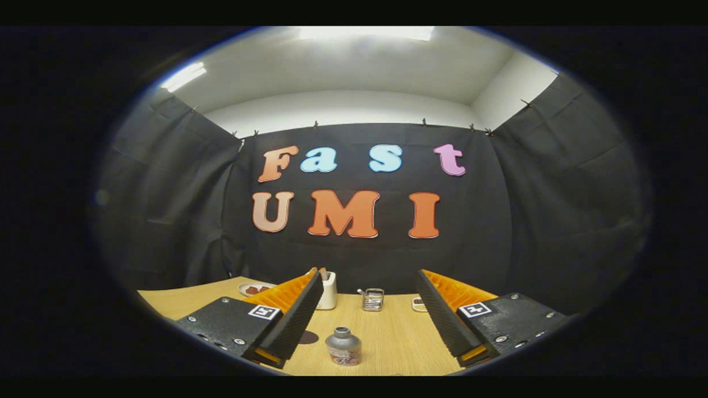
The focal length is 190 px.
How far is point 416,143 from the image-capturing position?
1.067 m

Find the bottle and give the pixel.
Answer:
[343,346]

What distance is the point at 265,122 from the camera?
1285 mm

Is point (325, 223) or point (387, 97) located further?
point (387, 97)

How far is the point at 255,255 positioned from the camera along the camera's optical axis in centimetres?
102.5

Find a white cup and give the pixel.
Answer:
[328,290]

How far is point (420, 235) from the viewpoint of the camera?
93.1cm

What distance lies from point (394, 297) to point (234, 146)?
155.5 centimetres

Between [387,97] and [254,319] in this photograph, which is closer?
[254,319]

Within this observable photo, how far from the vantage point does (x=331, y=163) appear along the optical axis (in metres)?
1.095

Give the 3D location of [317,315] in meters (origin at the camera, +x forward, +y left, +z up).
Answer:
(0.591, 0.151, -0.520)

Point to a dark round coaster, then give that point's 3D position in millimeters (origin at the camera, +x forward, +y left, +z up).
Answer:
(308, 337), at (419, 153, -496)

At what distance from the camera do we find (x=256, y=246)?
3.405 feet

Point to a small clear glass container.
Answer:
(373, 299)

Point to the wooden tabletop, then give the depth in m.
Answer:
(393,338), 0.414 m

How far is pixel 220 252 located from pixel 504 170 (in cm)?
196.9

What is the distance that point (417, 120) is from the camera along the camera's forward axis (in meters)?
1.371

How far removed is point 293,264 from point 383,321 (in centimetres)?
63.6

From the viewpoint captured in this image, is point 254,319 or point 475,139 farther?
point 475,139

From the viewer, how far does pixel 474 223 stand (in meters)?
0.905

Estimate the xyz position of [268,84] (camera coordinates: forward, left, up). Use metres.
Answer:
(1.235, 0.776, 1.185)

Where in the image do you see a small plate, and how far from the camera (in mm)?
(253,290), 777 mm

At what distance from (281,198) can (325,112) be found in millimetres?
855
